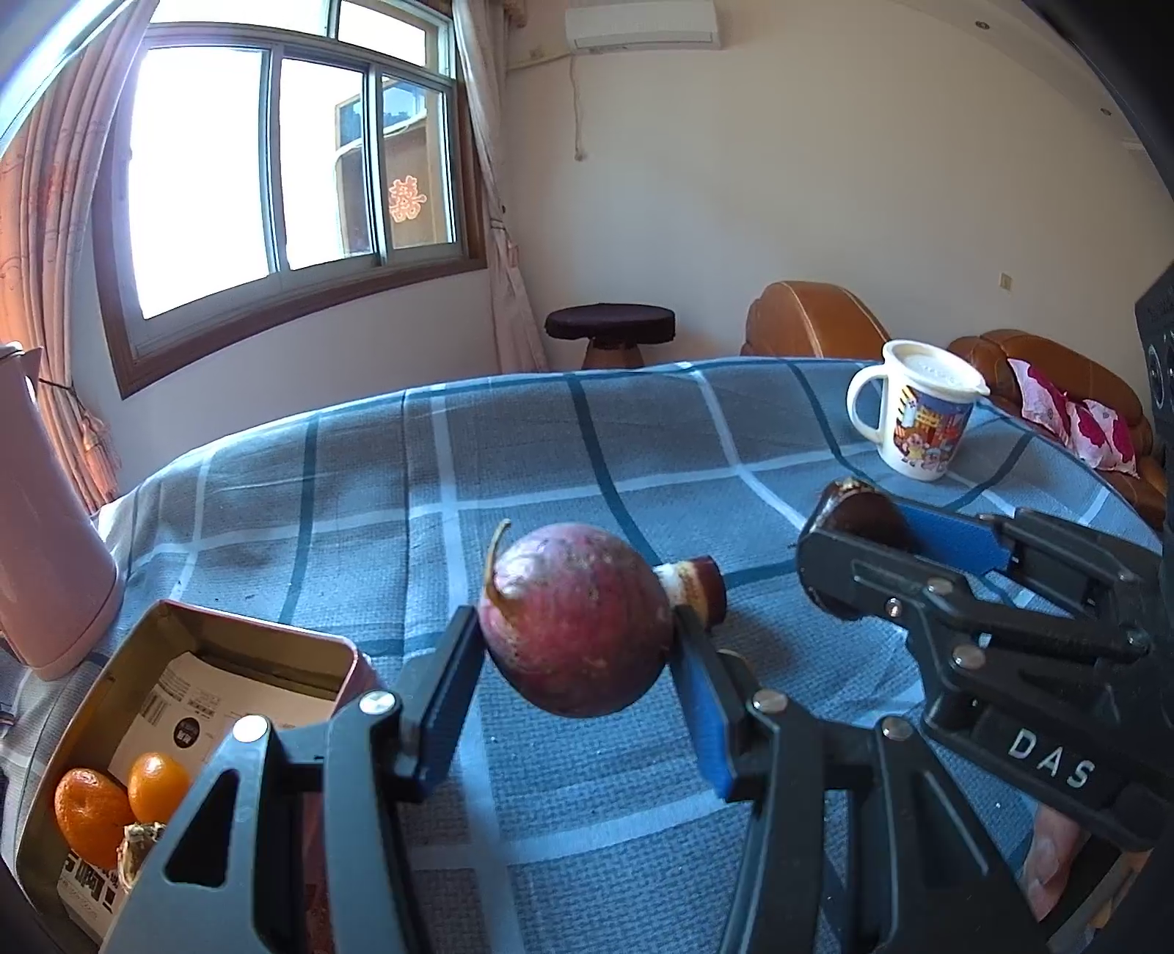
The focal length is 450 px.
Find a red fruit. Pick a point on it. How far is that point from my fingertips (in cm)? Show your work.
Where the fingertips would meet: at (572, 618), depth ≈ 13.1 cm
Red fruit: at (577, 621), depth ≈ 9.3 cm
Forward = object depth - fingertip depth = 9.3 - 13.1 = -3.8 cm
Right of the fingertips ≈ 0.1 cm
Down from the fingertips ≈ -0.9 cm
Distance = sqrt(forward^2 + right^2 + down^2) = sqrt((-3.8)^2 + 0.1^2 + (-0.9)^2) = 3.9 cm
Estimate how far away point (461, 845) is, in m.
0.116
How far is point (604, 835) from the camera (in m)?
0.121
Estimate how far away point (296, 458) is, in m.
0.289
